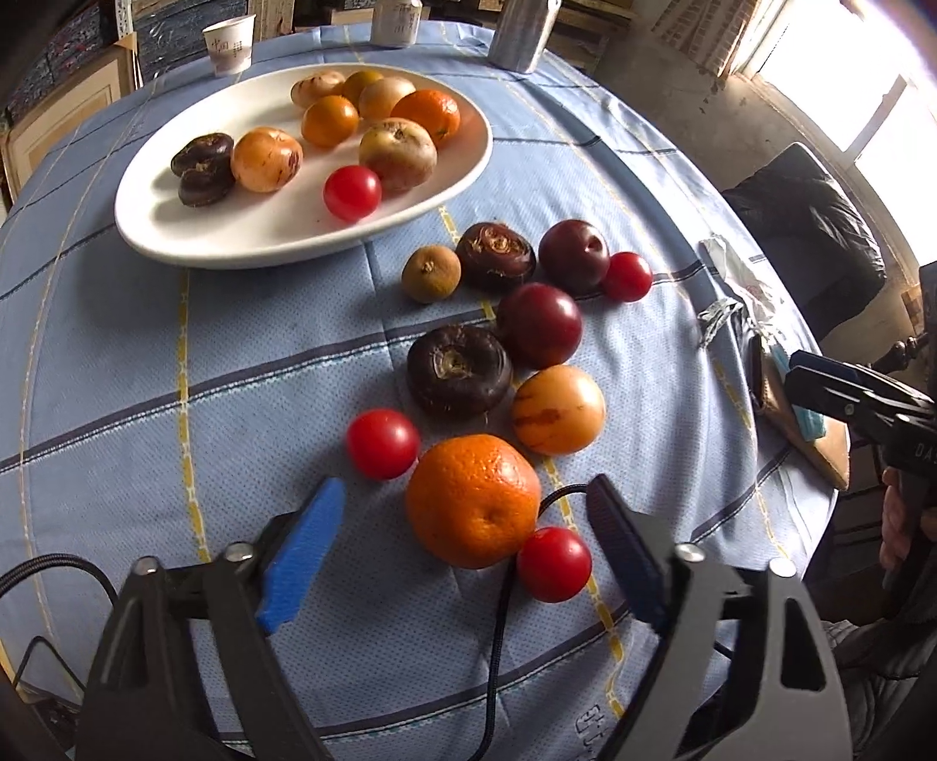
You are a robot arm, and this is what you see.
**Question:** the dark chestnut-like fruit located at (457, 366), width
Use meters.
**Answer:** 0.042 m

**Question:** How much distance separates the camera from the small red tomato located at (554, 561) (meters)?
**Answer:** 0.118 m

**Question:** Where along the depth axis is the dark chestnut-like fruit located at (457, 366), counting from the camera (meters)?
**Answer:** 0.143 m

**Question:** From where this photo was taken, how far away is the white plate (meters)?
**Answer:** 0.158 m

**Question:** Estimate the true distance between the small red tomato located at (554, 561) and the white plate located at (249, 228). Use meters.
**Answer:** 0.216 m

